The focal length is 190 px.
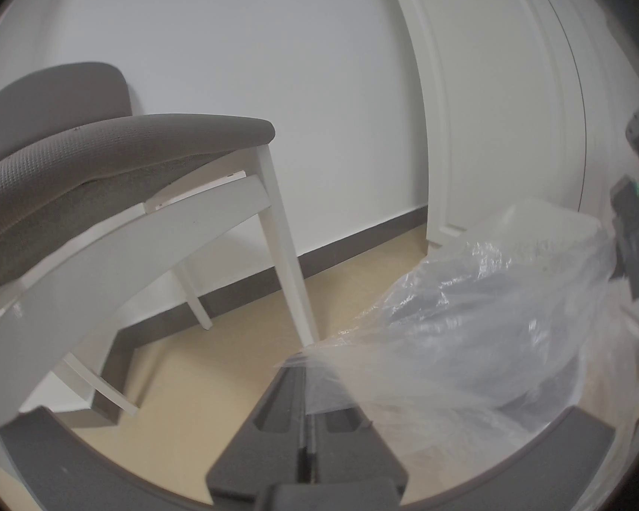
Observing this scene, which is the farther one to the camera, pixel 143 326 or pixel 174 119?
pixel 143 326

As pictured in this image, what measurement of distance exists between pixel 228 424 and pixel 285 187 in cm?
60.4

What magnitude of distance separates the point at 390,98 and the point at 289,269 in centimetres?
75.3

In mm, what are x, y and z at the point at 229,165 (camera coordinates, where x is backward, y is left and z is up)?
(-201, 104, 106)

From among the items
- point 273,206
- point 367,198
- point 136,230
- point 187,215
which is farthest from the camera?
point 367,198

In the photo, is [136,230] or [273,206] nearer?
[136,230]

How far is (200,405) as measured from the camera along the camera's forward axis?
30.7 centimetres

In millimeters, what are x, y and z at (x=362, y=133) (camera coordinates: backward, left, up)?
(-592, -151, 416)

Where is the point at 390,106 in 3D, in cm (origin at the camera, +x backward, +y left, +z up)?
(-60.1, -27.6, 55.7)

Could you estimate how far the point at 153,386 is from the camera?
0.334 metres

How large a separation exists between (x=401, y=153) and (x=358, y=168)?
23.9cm

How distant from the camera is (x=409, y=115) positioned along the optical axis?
65.2cm

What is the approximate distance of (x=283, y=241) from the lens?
25.4 cm

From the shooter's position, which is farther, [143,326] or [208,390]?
[143,326]

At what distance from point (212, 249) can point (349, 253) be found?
487mm

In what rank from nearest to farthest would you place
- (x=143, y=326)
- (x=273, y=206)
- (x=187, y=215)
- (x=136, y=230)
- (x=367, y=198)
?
(x=136, y=230) → (x=187, y=215) → (x=273, y=206) → (x=143, y=326) → (x=367, y=198)

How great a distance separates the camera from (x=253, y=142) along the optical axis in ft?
0.538

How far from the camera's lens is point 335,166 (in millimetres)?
596

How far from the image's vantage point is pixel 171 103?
31.4 cm

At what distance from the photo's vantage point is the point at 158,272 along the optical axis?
0.345 feet

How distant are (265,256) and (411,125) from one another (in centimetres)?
78.1

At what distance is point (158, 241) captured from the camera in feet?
0.332

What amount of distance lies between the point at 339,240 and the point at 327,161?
0.281 m
